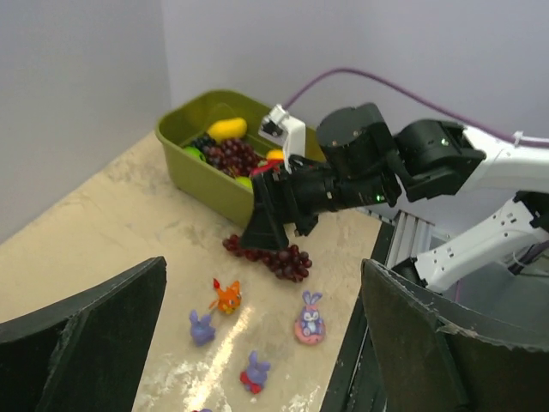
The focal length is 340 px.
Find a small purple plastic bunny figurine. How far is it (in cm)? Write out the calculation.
Position in the image: (254, 377)
Edge pixels: (246, 368), (267, 378)
Apparent span = sqrt((267 - 246)^2 + (378 - 368)^2) = 23 px
True span ≈ 3.8 cm
Distance = focal length * true span / apparent span = 340 * 3.8 / 23 = 56.2 cm
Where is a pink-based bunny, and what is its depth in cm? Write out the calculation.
Position in the image: (310, 328)
Edge pixels: (310, 293), (310, 344)
Apparent span = 344 - 293 = 51 px
True span ≈ 9.6 cm
Distance = focal length * true span / apparent span = 340 * 9.6 / 51 = 64.0 cm
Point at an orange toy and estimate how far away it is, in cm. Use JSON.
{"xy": [229, 299], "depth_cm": 61.1}
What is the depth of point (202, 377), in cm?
57.2
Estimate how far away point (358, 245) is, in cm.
81.5
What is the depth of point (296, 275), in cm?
68.9
